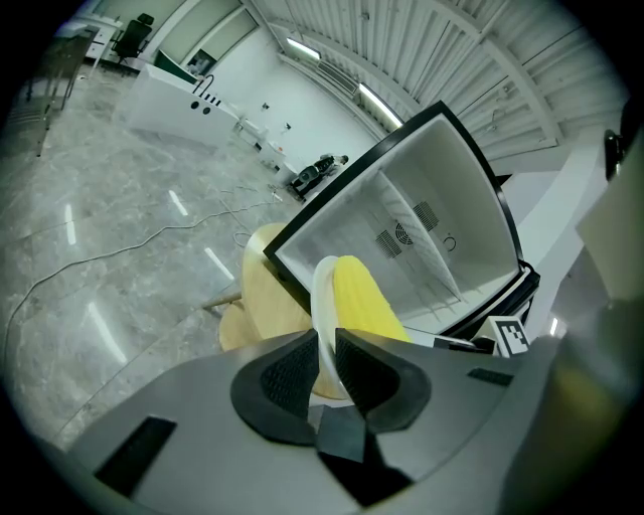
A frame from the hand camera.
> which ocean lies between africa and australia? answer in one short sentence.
the indian ocean lies between africa and australia.
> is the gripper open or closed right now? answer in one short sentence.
the gripper is mostly closed, with its jaws around something thin and pale.
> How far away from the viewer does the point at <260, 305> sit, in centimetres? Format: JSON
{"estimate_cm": 25.7}
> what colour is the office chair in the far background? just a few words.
black
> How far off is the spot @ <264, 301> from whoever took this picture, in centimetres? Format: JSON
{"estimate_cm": 27.0}
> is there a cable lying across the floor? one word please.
yes
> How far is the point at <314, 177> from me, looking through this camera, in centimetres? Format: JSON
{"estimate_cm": 322.7}
